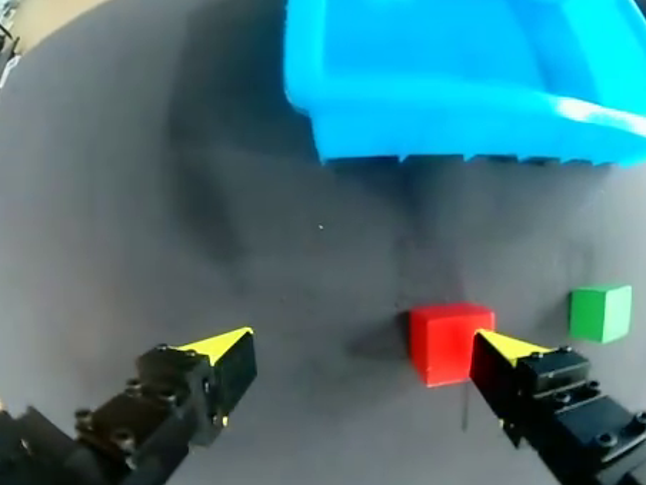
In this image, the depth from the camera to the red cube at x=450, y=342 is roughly 107 mm.
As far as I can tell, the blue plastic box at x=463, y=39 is 136 mm from the camera.
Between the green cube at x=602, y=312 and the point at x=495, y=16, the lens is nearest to the green cube at x=602, y=312.
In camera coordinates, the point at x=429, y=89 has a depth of 67 mm.
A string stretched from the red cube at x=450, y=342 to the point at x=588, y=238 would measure 120 mm.
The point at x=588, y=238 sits 130 mm from the camera.
